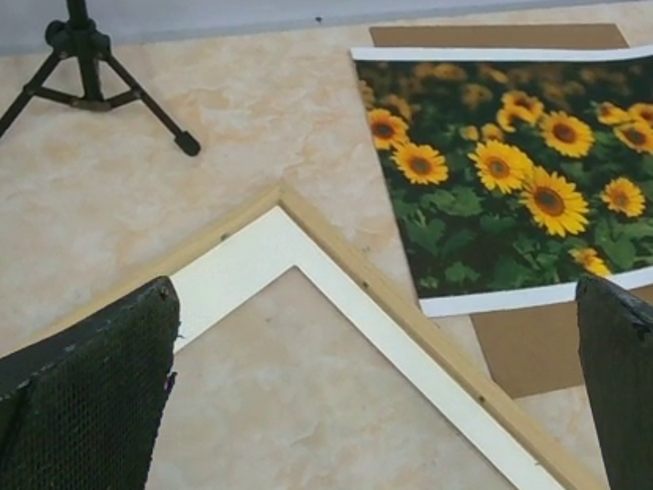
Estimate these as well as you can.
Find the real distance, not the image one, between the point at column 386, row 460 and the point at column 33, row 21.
About 48.4 cm.
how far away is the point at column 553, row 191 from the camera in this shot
Roughly 61.7 cm.
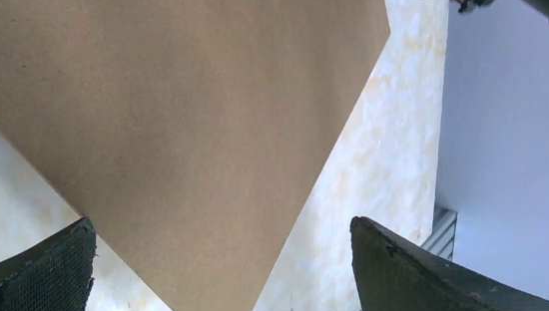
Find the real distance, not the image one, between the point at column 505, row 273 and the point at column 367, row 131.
About 38.0 cm.
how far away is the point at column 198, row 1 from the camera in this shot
Roughly 23.5 cm.
